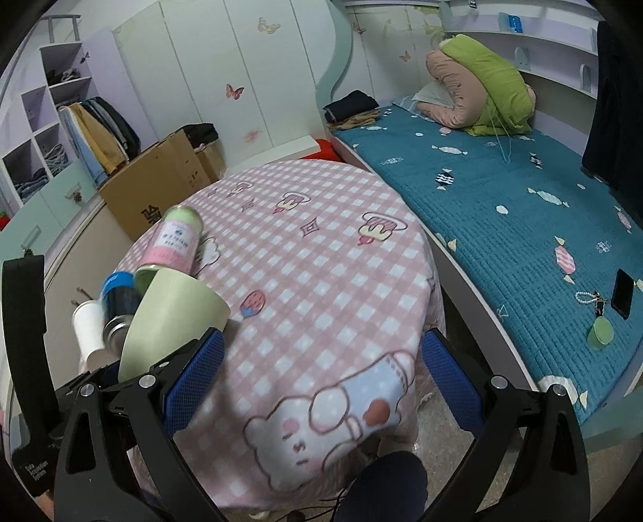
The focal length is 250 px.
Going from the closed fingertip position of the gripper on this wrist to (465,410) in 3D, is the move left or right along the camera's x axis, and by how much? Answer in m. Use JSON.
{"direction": "right", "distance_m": 0.048}

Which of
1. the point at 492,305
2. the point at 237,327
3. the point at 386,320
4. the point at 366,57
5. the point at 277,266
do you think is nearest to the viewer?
the point at 386,320

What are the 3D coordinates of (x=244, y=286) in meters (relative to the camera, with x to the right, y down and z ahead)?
(-0.080, 0.026, 0.251)

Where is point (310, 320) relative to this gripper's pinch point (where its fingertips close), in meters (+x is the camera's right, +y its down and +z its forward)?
(-0.010, 0.012, 0.072)

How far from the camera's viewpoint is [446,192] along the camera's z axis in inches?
27.98

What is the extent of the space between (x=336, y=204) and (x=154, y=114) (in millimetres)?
1686

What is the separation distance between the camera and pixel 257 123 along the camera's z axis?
4.738 ft

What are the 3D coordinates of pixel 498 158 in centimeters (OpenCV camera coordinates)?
(74.9, -43.4, 78.4)

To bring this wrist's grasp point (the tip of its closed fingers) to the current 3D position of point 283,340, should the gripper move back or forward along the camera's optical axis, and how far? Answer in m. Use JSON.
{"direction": "forward", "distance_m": 0.065}

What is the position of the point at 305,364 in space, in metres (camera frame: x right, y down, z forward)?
(-0.012, 0.077, 0.175)

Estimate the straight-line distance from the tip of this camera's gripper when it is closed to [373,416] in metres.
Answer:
0.072

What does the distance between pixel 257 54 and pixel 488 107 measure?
53.73 inches

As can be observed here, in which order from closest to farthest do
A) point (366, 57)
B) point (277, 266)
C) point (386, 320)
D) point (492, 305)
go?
1. point (386, 320)
2. point (277, 266)
3. point (492, 305)
4. point (366, 57)

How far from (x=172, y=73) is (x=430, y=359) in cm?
184.9

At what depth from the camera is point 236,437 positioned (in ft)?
0.466

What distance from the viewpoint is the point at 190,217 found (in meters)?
0.304

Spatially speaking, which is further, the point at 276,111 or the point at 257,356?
the point at 276,111

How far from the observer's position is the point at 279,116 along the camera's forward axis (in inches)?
56.78

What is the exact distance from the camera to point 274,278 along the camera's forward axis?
24.7 centimetres

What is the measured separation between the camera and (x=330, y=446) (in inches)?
5.01

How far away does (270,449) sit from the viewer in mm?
132

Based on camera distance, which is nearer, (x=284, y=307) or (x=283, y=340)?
(x=283, y=340)

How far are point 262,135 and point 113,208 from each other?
3.498 feet

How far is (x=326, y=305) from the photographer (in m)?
0.207

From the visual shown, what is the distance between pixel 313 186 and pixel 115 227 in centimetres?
115.0

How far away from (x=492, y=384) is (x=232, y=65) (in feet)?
5.798

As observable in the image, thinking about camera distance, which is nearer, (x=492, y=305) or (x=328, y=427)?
(x=328, y=427)
